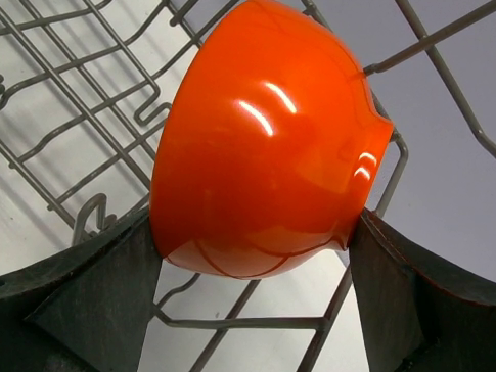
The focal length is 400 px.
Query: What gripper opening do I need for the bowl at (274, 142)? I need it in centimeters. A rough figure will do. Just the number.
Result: 6
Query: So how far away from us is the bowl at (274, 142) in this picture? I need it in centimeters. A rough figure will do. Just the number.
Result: 11
